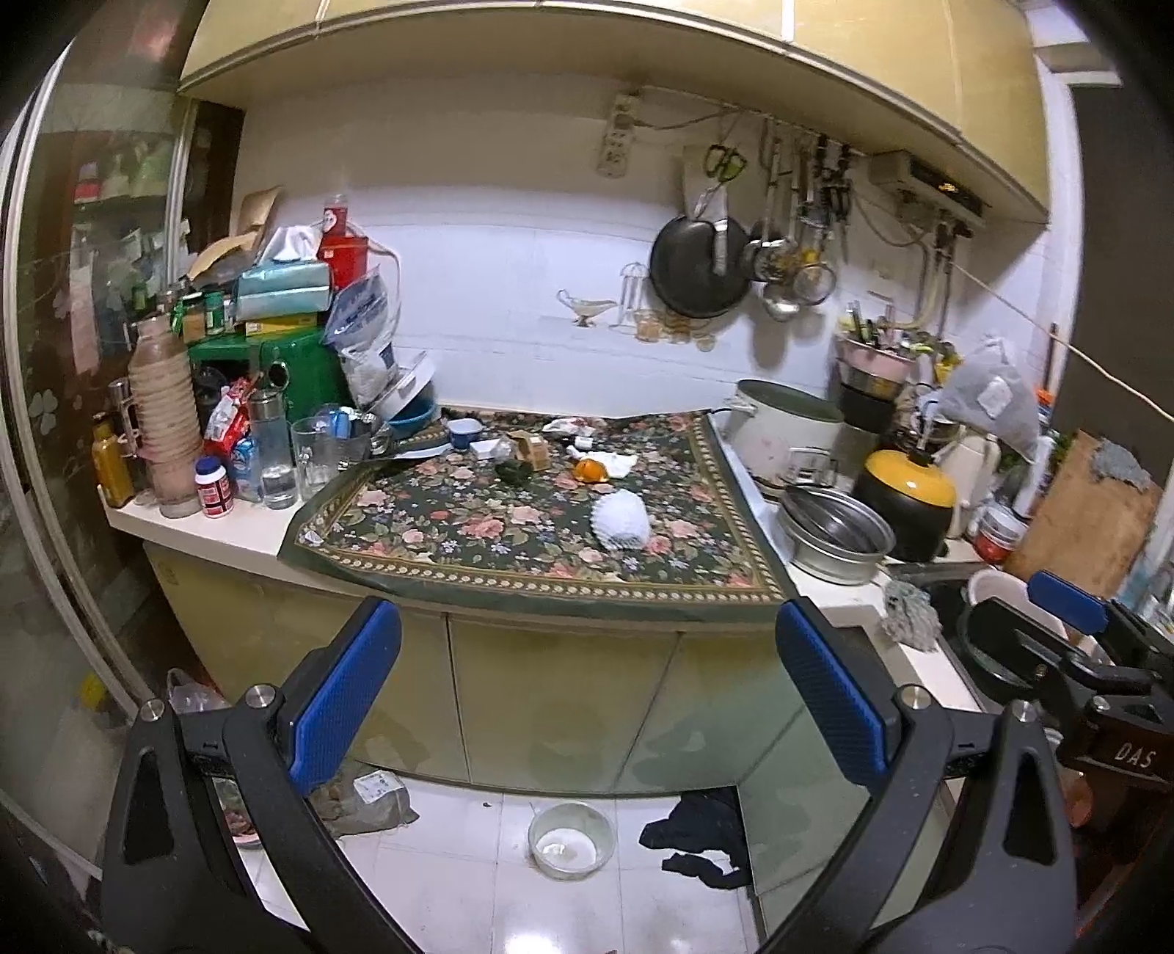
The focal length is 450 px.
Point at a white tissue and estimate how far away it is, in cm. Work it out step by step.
Position in the image: (617, 514)
Edges: (612, 492), (627, 549)
Size in pixels = √((627 − 612)² + (549 − 492)²) = 59 px
Actual size ≈ 9.0 cm
Depth = focal length × actual size ÷ size in pixels = 450 × 9.0 ÷ 59 = 68.6 cm
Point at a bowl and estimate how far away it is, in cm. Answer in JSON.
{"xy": [572, 839], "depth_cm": 79.7}
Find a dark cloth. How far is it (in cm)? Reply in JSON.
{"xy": [706, 820], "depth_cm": 85.2}
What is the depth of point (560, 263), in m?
0.875
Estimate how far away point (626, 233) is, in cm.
84.6
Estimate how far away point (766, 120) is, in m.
0.672
